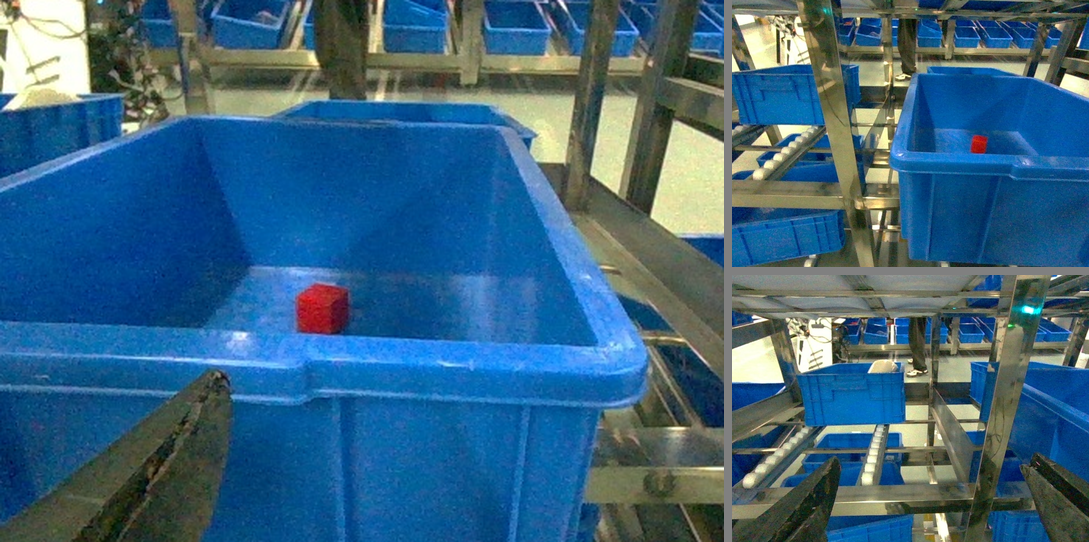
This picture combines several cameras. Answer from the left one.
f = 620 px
In the left-right direction, the bin seen at (x=312, y=364) is displaced from the claw by 50 millimetres to the left.
The approach depth from the fingertips to the bin seen at (x=312, y=364) is about 84 millimetres.
